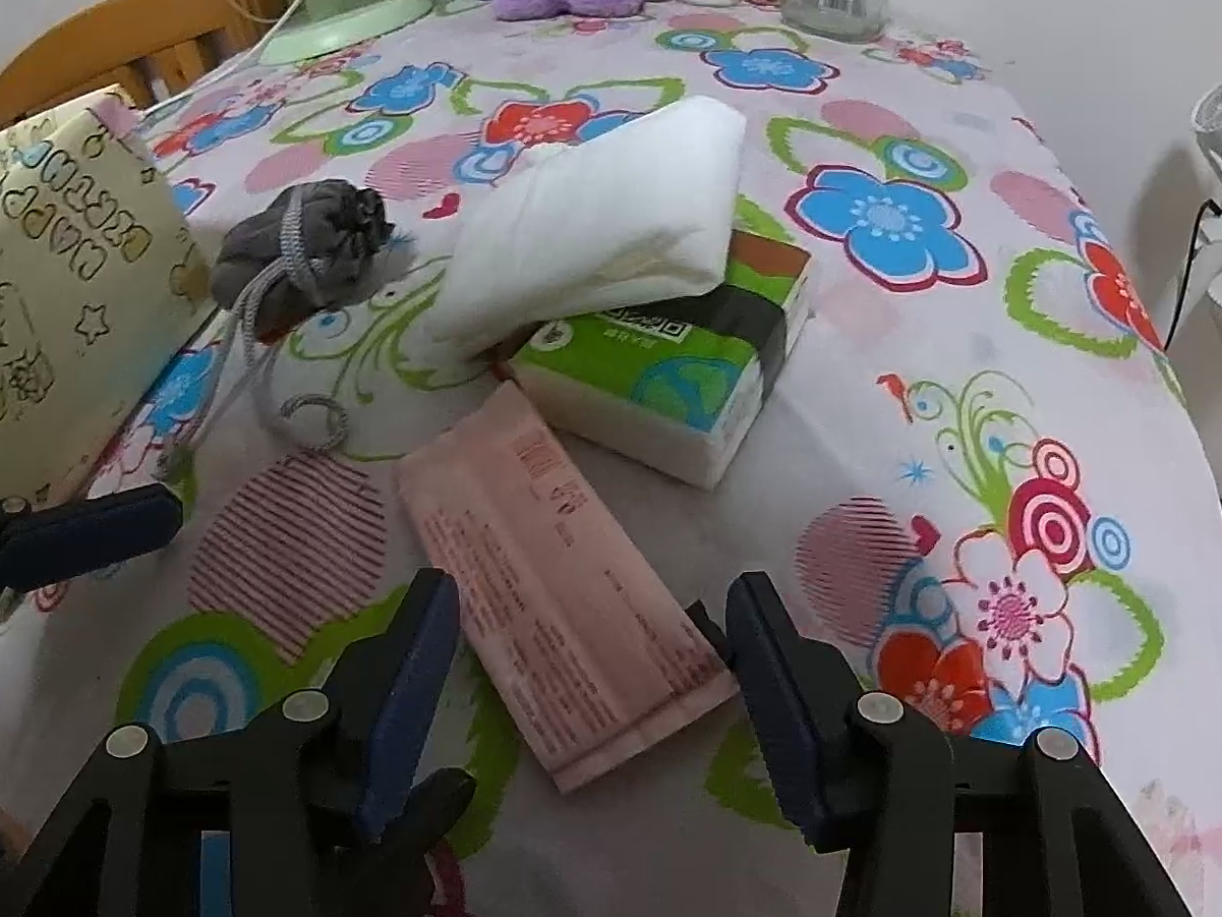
1. In the wrist camera image, does the green tissue pack need to be moved right or left to be at the grey drawstring pouch?
left
2. The pink packet stays where it is. Does the grey drawstring pouch need to be moved left or right to reach it?
right
3. Compared with the grey drawstring pouch, is the white folded cloth @ (607, 220) on the right or the left in the picture?
right
4. The direction from the green tissue pack to the white folded cloth @ (607, 220) in the image: down or up?
up
5. Which direction in the image, down or up, should the pink packet be moved toward the grey drawstring pouch?
up
6. Quick one: the pink packet narrower than 7 centimeters?
yep
